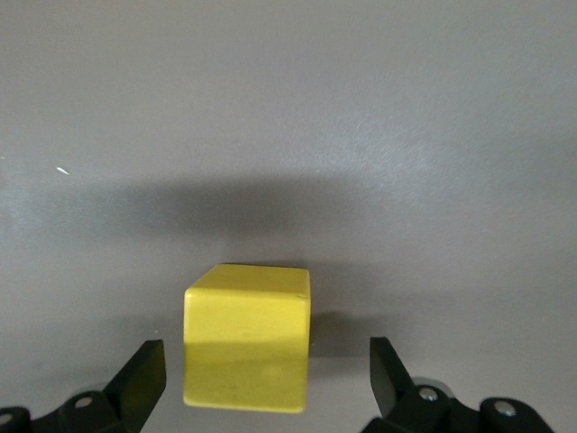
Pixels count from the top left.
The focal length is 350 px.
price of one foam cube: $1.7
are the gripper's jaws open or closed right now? they're open, with a wide gap between them.
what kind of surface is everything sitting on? it's a plain, smooth grey surface with a slight sheen.
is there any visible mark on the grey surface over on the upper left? a small white fleck
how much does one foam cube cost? $1.7
Determine whether the block located at column 248, row 346 is within 1.2 centimetres of the end-effector fingertips. no
